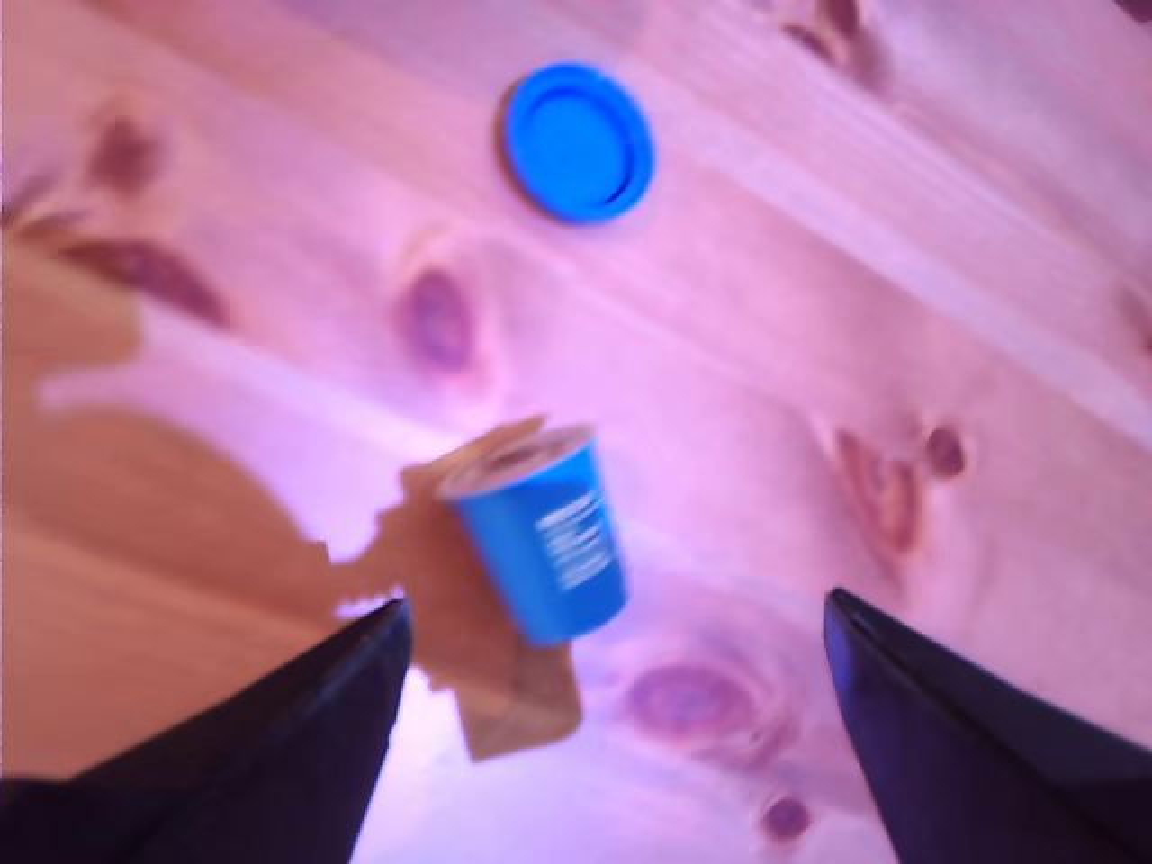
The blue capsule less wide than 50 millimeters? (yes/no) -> Yes
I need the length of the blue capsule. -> 43 millimeters
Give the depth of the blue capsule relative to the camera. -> 155 millimeters
